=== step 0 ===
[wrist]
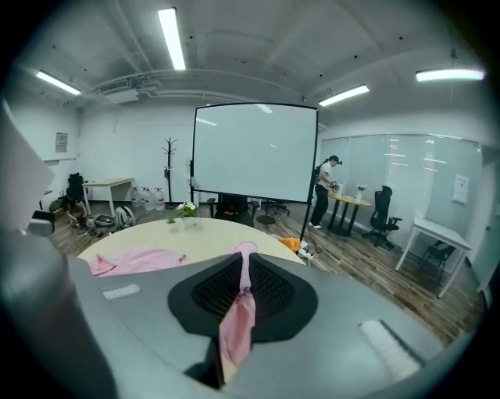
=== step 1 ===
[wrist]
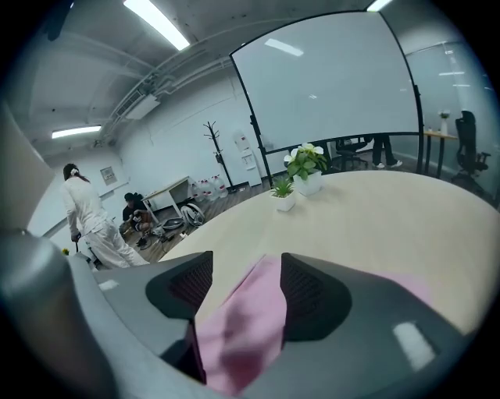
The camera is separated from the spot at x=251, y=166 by 260 cm.
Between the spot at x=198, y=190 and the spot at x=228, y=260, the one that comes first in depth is the spot at x=228, y=260.
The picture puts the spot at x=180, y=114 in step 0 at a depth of 242 cm.
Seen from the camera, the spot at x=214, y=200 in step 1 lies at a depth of 278 cm.
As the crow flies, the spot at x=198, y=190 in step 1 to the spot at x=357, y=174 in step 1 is 315 cm.
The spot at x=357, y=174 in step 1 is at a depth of 34 cm.
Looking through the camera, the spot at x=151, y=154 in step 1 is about 279 cm away.
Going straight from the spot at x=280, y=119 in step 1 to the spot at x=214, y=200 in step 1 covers 239 cm.
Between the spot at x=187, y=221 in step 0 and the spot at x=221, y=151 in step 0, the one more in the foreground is the spot at x=187, y=221 in step 0.
